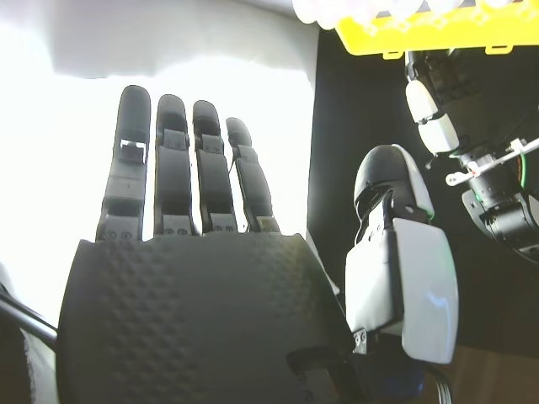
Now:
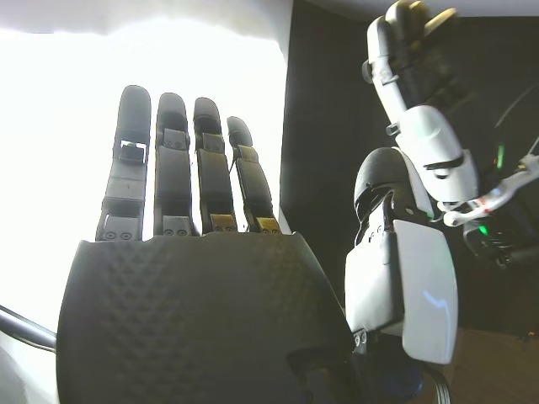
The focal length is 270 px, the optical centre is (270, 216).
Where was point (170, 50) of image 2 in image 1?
[208, 85]
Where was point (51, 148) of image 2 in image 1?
[102, 179]
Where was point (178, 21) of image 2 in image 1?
[216, 59]
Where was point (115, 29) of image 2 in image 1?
[160, 70]
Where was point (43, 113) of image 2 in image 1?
[96, 147]
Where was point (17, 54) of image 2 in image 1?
[76, 96]
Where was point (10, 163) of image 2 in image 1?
[66, 194]
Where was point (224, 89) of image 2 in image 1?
[256, 119]
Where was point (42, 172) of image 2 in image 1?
[93, 201]
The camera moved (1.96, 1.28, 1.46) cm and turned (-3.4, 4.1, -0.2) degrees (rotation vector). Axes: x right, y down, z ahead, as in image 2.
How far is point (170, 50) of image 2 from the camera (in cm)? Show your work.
Same point in image 1: (208, 85)
Lens distortion: too large to triangulate
Estimated depth ≈ 38.0 cm
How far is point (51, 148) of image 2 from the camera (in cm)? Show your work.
Same point in image 1: (102, 179)
Lens distortion: too large to triangulate
Estimated depth ≈ 31.4 cm
